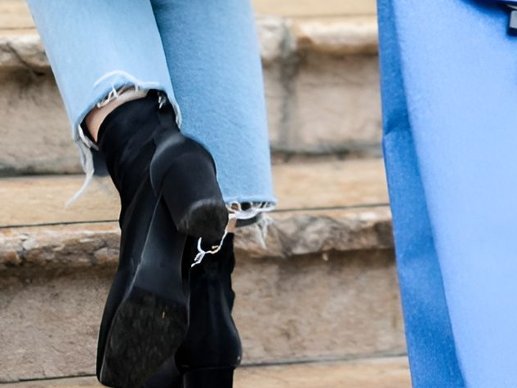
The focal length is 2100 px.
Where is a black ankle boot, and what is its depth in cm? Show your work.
Position in the image: (152, 236)
Edge pixels: (137, 385), (158, 97)
Size in pixels = √((158 − 137)² + (385 − 97)²) = 289 px
True size ≈ 26.6 cm
Distance = focal length × true size ÷ size in pixels = 2100 × 26.6 ÷ 289 = 193.3 cm
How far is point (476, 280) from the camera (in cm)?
181.4
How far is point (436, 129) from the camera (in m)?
1.869
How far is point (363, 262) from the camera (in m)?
2.502
